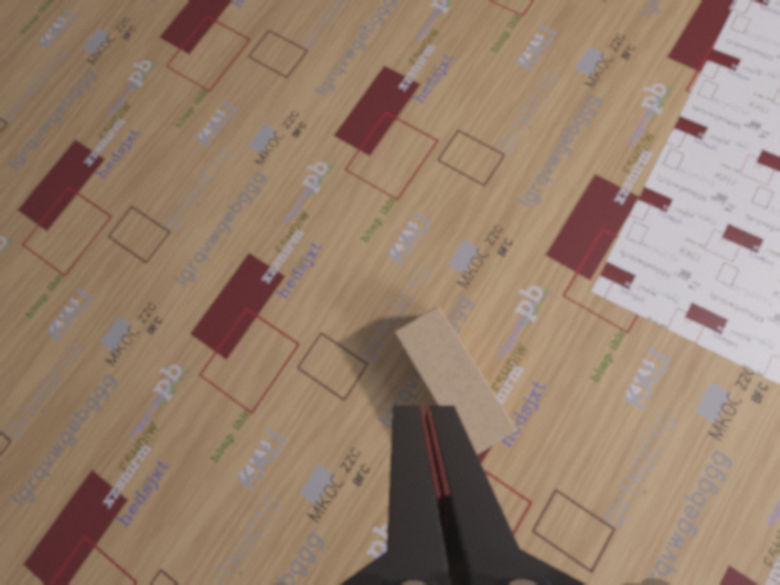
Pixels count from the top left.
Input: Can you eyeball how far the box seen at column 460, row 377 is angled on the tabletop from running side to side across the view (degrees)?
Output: 59
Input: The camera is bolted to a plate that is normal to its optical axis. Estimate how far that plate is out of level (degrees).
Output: 13
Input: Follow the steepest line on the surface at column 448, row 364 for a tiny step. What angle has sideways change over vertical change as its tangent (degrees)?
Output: 90
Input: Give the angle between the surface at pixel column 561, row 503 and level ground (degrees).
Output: 0
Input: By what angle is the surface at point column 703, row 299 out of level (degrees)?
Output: 0
